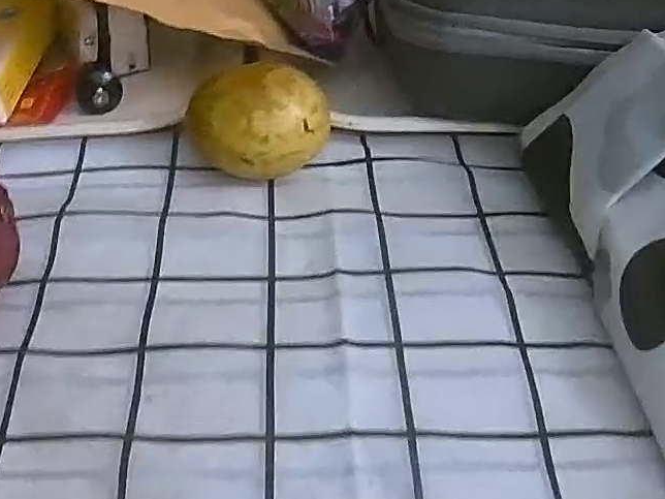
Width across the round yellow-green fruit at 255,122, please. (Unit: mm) 61 mm.
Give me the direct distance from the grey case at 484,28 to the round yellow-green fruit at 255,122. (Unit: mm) 112 mm.
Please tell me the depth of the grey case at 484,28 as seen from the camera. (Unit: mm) 314 mm.
